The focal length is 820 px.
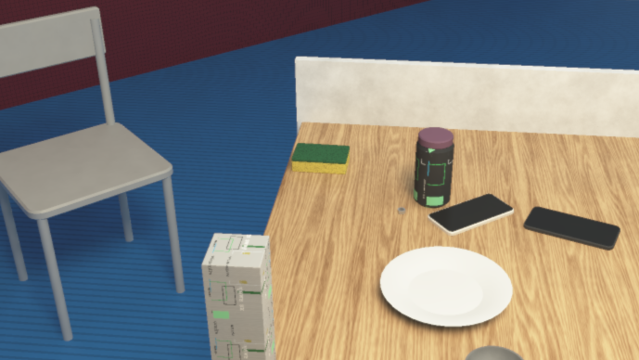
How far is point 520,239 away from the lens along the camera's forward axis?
1.365 m

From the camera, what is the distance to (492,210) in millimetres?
1433

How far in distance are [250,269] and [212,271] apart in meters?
0.045

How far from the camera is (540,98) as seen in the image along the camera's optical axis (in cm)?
167.3

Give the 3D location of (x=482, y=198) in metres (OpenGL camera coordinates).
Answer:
(0.294, -0.033, -1.469)

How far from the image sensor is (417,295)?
4.045 feet

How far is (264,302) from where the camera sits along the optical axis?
99.9 cm

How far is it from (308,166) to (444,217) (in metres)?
0.297

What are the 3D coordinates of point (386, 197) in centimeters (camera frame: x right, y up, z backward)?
(12.2, -3.1, -149.2)

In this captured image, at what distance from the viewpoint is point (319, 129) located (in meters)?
1.737

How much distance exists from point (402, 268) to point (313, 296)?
14.7 cm

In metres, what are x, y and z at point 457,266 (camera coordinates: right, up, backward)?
(0.218, -0.137, -1.290)

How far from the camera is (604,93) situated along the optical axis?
1.648 m

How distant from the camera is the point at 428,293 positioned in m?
1.236

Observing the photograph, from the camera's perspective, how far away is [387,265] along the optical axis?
4.185 ft
